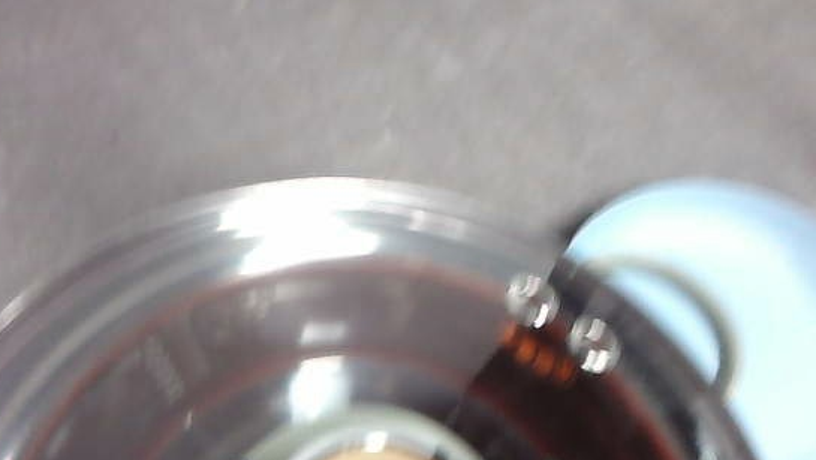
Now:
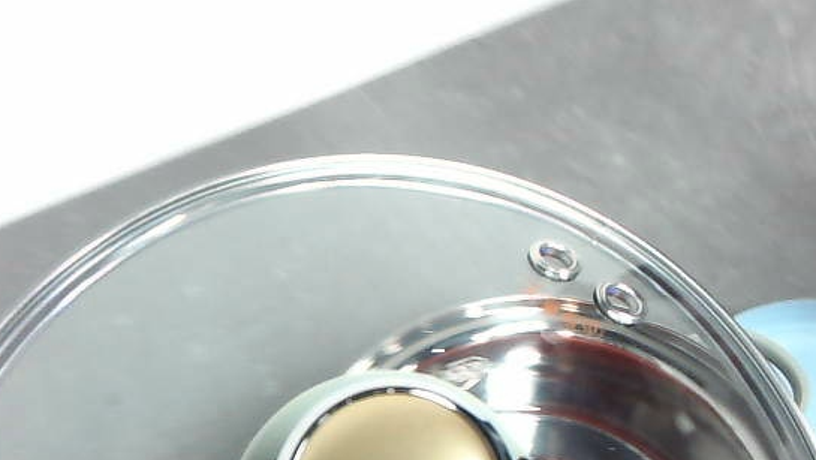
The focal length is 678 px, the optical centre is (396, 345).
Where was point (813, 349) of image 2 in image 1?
[682, 232]
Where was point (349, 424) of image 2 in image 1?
moved
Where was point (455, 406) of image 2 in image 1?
moved
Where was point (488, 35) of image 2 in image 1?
out of view
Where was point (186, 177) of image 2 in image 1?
out of view
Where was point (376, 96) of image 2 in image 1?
out of view
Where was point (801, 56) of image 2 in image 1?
out of view
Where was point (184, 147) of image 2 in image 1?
out of view
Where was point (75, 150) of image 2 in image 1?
out of view
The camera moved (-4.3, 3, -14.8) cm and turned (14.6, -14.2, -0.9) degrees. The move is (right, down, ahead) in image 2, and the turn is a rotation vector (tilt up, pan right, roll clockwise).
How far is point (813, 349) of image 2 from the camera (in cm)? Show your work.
Match in image 1: (682, 232)
Lens distortion: small
With the camera's turn undone = (682, 232) rotated by (-14.6, 14.2, 0.9) degrees = (905, 410)
Shift in x = 905 - 813 = 92 px
Pixels from centre = 905 - 396 = 509 px
Depth = (focal length * move right - pixels from centre * move ahead) / shift = (678 * (-4.3) - 509 * (-14.8)) / 92 = (-2915.4 - (-7533.2)) / 92 = 4617.8 / 92 = 50.2 cm
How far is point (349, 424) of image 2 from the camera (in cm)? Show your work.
Match in image 1: it moved, so can't triangulate
Depth: about 11.9 cm
